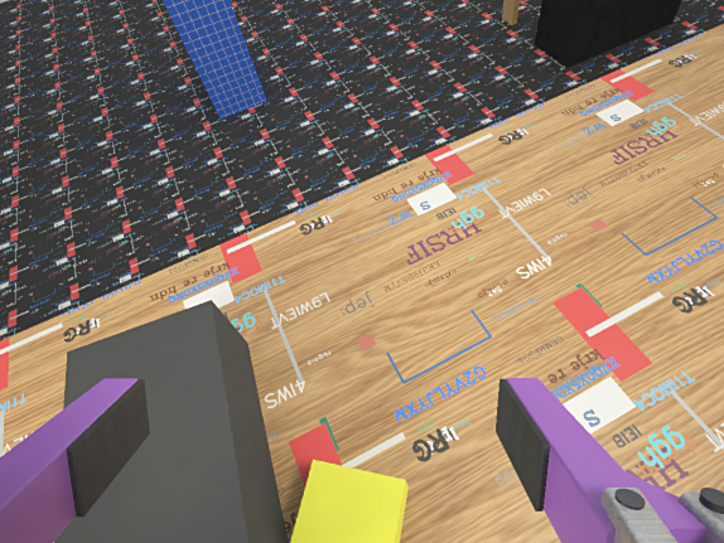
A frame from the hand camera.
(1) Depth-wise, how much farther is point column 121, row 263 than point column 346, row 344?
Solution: 51.1in
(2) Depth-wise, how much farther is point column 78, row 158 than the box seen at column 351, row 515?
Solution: 73.1in
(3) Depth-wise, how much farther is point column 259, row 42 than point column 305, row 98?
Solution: 14.8in
